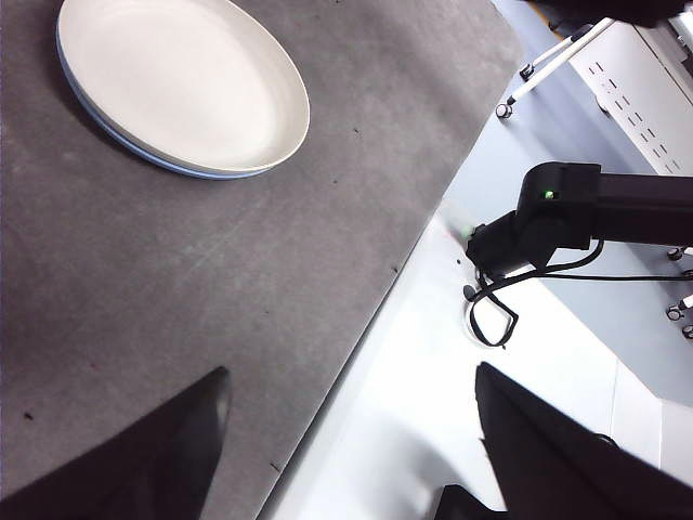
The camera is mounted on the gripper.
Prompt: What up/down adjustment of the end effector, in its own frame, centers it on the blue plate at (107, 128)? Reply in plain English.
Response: The up/down move of the end effector in its own frame that lines it up with the blue plate at (107, 128) is 3.6 cm up.

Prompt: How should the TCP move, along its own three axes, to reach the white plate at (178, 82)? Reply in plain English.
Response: Move the gripper 15.1 cm left, 6.6 cm up and 34.3 cm forward.

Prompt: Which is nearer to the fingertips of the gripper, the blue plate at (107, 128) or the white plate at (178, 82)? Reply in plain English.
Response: That's the blue plate.

